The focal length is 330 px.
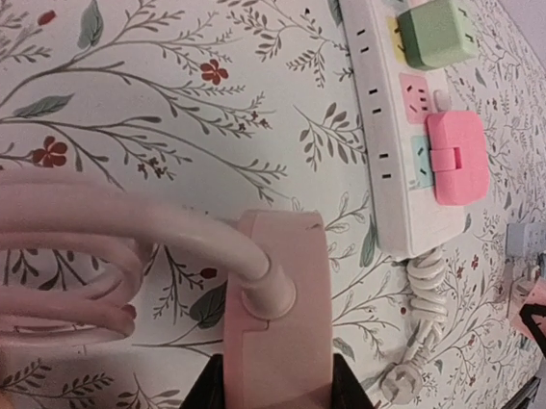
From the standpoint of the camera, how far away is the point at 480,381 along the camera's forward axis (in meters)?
0.337

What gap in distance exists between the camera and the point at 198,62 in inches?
6.11

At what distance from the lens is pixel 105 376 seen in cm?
13.2

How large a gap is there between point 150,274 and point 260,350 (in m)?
0.088

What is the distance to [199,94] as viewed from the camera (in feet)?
0.513

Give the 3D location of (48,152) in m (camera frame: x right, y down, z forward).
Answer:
(-0.099, -0.023, 0.121)

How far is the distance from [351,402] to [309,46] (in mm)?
191

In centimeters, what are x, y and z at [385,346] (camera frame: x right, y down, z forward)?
(8.7, 11.0, 22.8)

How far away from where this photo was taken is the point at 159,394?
14.5 centimetres

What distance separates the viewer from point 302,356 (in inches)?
2.98

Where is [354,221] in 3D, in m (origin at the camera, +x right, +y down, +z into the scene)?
(0.053, 0.011, 0.208)

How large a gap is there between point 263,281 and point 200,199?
0.308ft

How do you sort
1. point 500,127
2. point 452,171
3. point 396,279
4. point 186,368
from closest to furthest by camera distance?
1. point 186,368
2. point 452,171
3. point 396,279
4. point 500,127

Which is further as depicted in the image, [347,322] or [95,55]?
[347,322]

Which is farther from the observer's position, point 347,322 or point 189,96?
point 347,322

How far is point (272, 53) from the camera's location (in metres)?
0.177

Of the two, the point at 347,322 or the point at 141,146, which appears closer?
the point at 141,146

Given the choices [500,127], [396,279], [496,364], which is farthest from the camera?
[496,364]

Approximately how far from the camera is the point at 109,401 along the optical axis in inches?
5.17

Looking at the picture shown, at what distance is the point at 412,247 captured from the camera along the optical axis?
193mm

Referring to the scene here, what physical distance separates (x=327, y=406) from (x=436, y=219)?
0.170 m

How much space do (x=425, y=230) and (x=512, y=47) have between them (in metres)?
0.456

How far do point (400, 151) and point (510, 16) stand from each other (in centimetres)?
52.6
